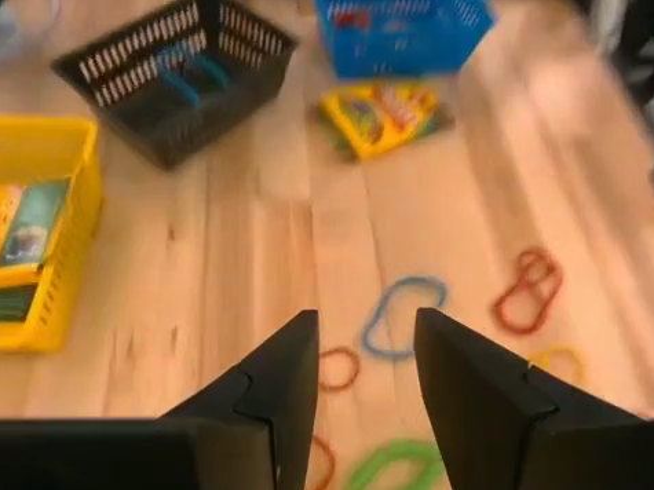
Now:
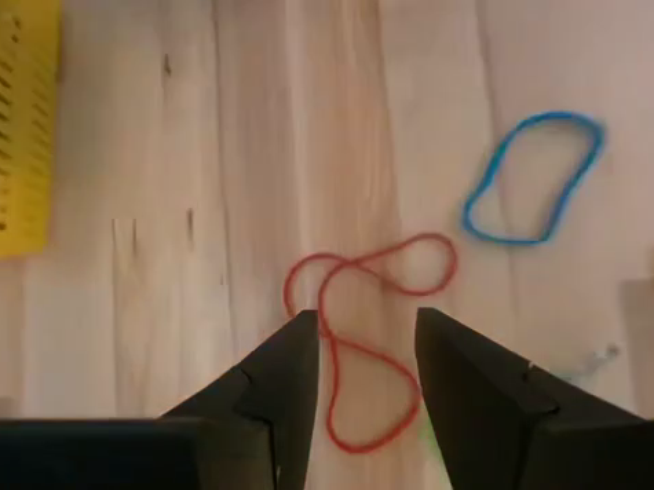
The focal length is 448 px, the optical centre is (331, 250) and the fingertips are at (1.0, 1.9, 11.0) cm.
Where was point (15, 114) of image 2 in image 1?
[70, 254]
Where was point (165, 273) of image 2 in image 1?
[151, 370]
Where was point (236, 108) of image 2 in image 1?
[216, 263]
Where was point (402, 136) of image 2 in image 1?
[325, 287]
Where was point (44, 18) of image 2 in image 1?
[93, 198]
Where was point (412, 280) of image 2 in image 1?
[330, 379]
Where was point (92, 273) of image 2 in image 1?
[92, 367]
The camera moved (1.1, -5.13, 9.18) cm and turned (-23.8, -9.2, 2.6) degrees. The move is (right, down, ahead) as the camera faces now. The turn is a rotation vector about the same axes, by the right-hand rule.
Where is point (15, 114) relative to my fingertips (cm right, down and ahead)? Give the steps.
Same point in image 1: (70, 254)
Lens distortion: small
With the camera's turn undone = (70, 254) rotated by (23.8, 9.2, -2.6) degrees = (140, 75)
Disparity in x = 140 - 15 = 125 px
Pixels from centre = 140 - 331 = -191 px
Depth = (focal length · move right - pixels from centre · move ahead) / disparity = (448 · 1.1 - (-191) · 9.18) / 125 = (492.8 - (-1753.38)) / 125 = 2246.18 / 125 = 18.0 cm
Right of the camera ≈ -12.9 cm
Down from the camera ≈ -5.5 cm
From the fingertips = (right, down, depth) - fingertips = (-12.9, -5.5, 18.0) - (1.0, 1.9, 11.0) = (-13.9, -7.4, 7.0) cm
Would closing now pinch that exact spot? no
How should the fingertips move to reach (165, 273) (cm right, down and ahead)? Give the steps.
Same point in image 1: (151, 370)
Lens distortion: small
With the camera's turn undone = (151, 370) rotated by (23.8, 9.2, -2.6) degrees = (235, 185)
Disparity in y = 185 - 273 = -88 px
Pixels from centre = 185 - 250 = -65 px
Depth = (focal length · move down - pixels from centre · move ahead) / disparity = (448 · (-5.13) - (-65) · 9.18) / (-88) = (-2298.24 - (-596.7)) / (-88) = -1701.54 / (-88) = 19.3 cm
Right of the camera = (x - centre x) · depth / focal length = (165 - 331) · 19.3 / 448 = -7.2 cm
Down from the camera = (y - centre y) · depth / focal length = (273 - 250) · 19.3 / 448 = 1.0 cm
From the fingertips = (right, down, depth) - fingertips = (-7.2, 1.0, 19.3) - (1.0, 1.9, 11.0) = (-8.2, -0.9, 8.3) cm
Would closing now pinch that exact spot? no
